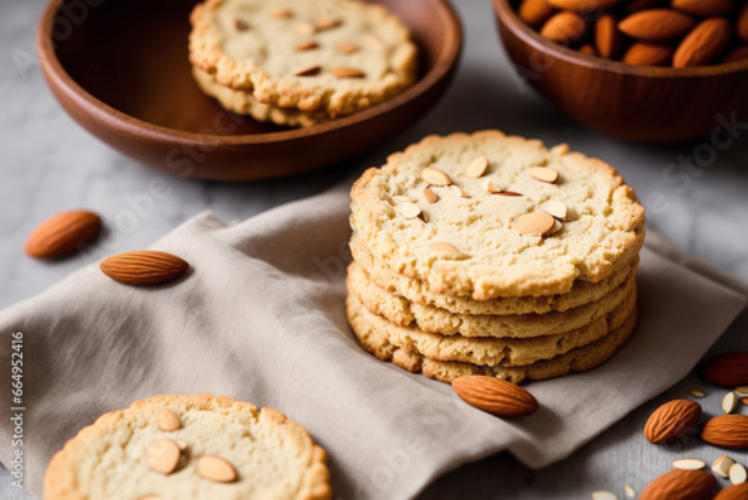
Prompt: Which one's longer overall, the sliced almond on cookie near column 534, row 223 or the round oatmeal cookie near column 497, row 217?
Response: The round oatmeal cookie.

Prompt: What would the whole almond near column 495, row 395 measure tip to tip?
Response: 0.9 inches.

